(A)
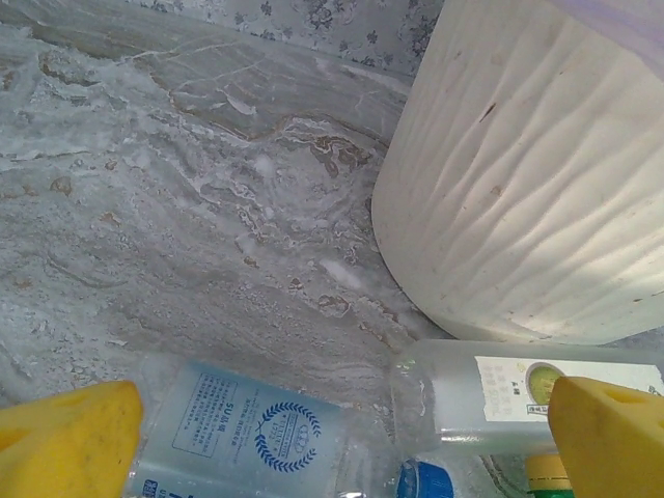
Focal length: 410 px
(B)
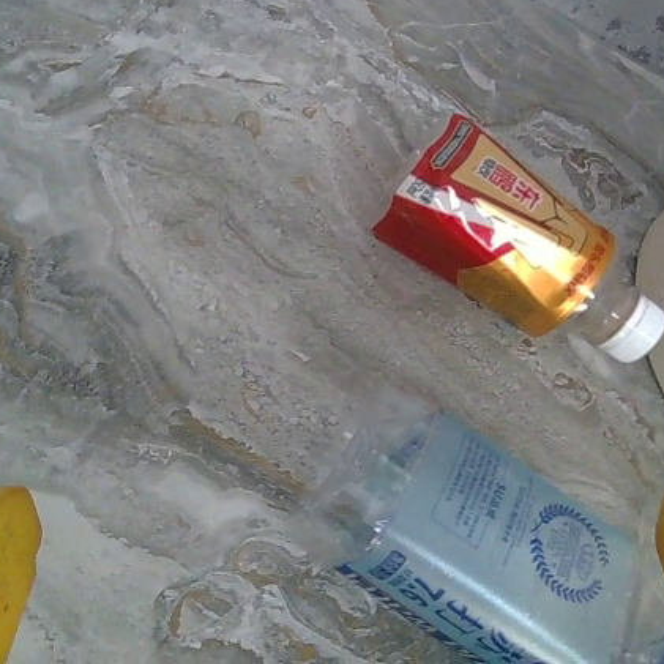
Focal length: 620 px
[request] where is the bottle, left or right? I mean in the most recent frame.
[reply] right
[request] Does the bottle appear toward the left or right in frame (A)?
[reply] right
